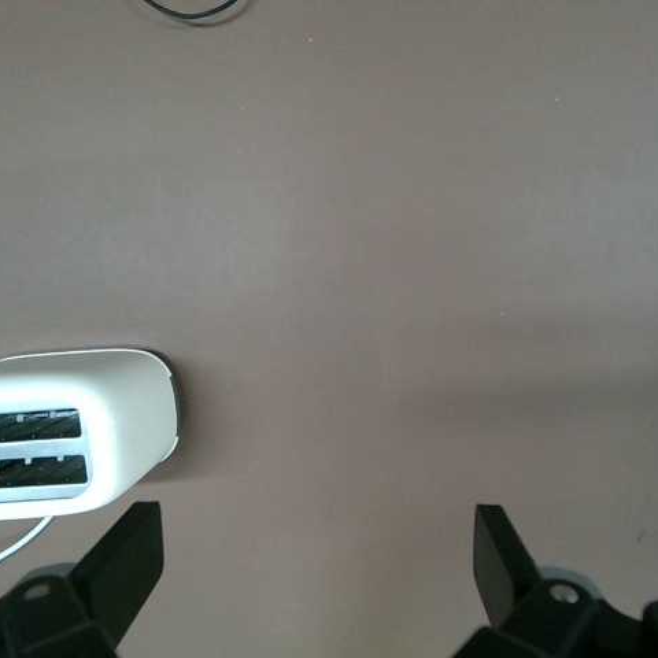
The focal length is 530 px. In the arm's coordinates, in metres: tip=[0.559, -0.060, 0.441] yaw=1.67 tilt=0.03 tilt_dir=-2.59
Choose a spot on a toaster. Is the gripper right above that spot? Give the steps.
Toaster: pixel (45, 440)
Spot straight below the gripper: (348, 365)
Offset right in the picture ≈ -0.264 m
Offset up in the picture ≈ -0.043 m
Picture right, in the arm's axes = (cos(yaw), sin(yaw)) = (cos(1.67), sin(1.67)) = (-0.099, 0.995)
Picture up, in the arm's axes = (-sin(yaw), cos(yaw)) = (-0.995, -0.099)
Move = offset right * picture right + offset up * picture up = -0.264 * (-0.099, 0.995) + (-0.043) * (-0.995, -0.099) = (0.069, -0.258) m
Target = tip + move = (0.559, -0.060) + (0.069, -0.258) = (0.628, -0.318) m
Length of the move = sqrt(0.069^2 + (-0.258)^2) = 0.267 m
Lined up (within 0.02 m)? 0.267 >= 0.02, so no
